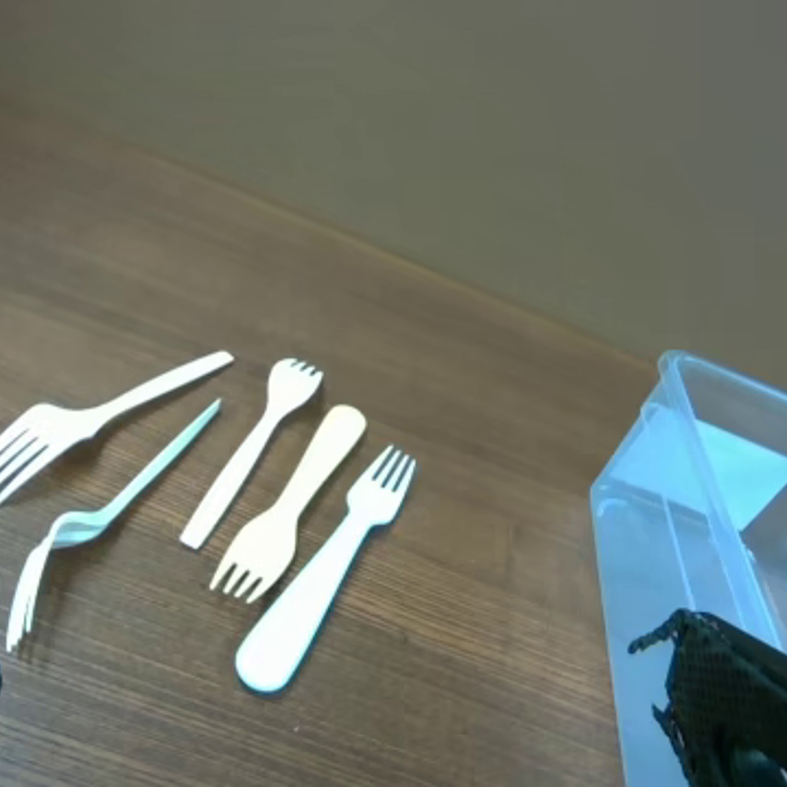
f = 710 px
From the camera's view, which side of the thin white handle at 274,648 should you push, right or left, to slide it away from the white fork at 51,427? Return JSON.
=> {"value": "left"}
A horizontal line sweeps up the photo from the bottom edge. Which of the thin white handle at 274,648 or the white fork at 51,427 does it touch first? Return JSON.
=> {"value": "the thin white handle"}
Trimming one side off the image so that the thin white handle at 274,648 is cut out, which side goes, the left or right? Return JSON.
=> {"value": "left"}
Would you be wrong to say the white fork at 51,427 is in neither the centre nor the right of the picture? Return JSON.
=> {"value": "no"}
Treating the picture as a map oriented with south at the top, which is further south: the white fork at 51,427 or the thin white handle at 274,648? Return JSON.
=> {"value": "the white fork"}
